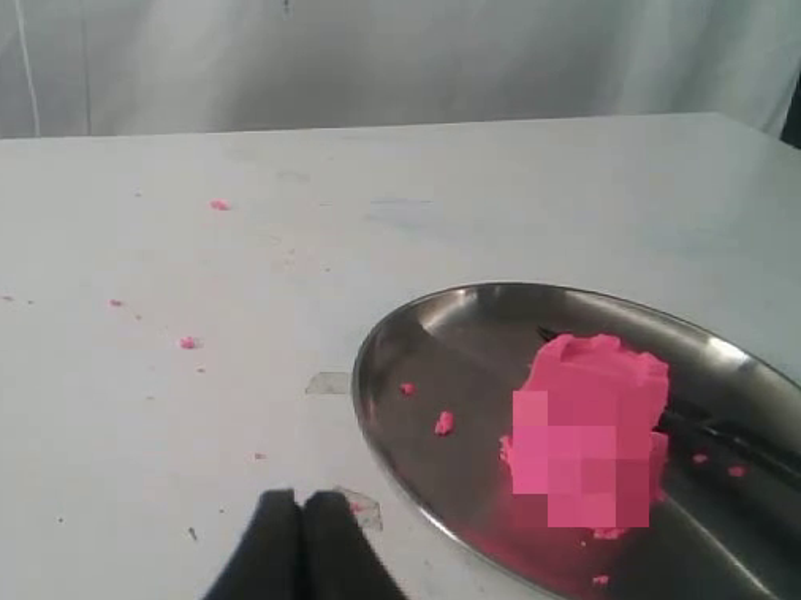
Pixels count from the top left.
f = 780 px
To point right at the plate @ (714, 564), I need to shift 7.1 inches right and 5.4 inches down.
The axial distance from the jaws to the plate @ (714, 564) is 7.2 inches.
